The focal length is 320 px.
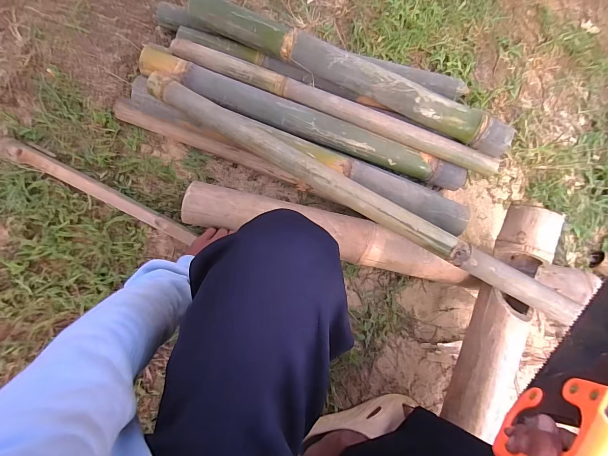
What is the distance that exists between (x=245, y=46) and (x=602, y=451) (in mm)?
790

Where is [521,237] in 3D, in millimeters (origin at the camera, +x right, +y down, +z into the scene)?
(375, 17, 552)

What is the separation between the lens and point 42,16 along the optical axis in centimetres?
67.8

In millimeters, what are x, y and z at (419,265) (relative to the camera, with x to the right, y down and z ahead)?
(226, 73, 623)

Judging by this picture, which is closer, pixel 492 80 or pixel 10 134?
pixel 10 134

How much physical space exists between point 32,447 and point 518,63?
106.8 cm

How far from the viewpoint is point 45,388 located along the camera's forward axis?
0.719 ft

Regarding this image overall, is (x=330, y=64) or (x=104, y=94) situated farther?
(x=104, y=94)

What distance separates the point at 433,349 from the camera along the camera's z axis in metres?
0.667

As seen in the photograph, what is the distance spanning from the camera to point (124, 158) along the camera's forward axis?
0.681m

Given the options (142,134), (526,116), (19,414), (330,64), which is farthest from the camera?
(526,116)

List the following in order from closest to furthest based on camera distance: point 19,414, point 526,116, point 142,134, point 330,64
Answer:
point 19,414, point 330,64, point 142,134, point 526,116

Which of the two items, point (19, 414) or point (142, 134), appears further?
point (142, 134)

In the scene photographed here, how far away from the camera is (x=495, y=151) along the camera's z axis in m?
0.635

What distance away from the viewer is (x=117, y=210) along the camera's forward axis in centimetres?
65.9

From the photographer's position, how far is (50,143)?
0.671 m

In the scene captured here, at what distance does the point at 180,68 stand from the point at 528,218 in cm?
69.1

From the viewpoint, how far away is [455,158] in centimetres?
65.2

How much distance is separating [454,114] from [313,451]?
666mm

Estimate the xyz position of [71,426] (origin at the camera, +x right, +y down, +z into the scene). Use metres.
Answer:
(-0.151, 0.129, 0.208)

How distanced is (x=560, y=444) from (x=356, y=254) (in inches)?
15.08

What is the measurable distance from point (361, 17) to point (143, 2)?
19.72 inches

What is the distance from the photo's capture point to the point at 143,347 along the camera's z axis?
1.098ft
